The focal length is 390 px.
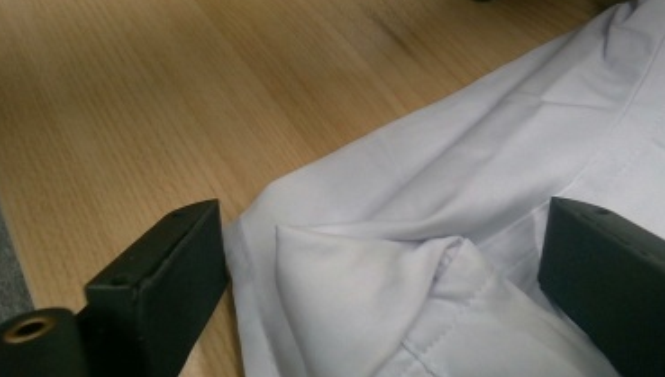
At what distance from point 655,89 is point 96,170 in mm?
156

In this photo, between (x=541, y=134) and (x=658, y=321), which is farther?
(x=541, y=134)

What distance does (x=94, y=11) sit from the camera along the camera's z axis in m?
0.147

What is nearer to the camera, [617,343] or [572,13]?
[617,343]

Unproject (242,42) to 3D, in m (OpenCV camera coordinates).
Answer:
(-0.032, -0.052, 0.139)

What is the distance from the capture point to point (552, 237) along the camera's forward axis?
82mm

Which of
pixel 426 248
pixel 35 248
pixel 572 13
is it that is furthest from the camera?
pixel 572 13

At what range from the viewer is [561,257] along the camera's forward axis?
80 mm

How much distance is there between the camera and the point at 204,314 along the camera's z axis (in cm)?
7.8

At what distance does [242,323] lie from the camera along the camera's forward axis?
8.1cm

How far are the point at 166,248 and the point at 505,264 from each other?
0.070m

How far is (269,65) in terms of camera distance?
0.440 feet

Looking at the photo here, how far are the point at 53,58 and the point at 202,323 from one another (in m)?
0.117

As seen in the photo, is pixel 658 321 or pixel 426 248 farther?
pixel 426 248

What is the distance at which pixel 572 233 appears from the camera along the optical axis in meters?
0.077

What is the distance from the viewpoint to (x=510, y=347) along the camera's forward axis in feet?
0.245

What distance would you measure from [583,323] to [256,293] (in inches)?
2.59

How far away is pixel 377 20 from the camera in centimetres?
14.4

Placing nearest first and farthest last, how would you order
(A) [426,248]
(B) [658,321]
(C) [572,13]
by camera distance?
(B) [658,321] → (A) [426,248] → (C) [572,13]

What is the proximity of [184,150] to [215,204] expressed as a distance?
0.136ft

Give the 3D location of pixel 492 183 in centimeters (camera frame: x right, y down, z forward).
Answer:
(3.7, -0.1, 8.8)

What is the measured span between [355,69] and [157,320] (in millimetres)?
100

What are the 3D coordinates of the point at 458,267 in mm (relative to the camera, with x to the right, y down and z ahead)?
(27, 17, 82)
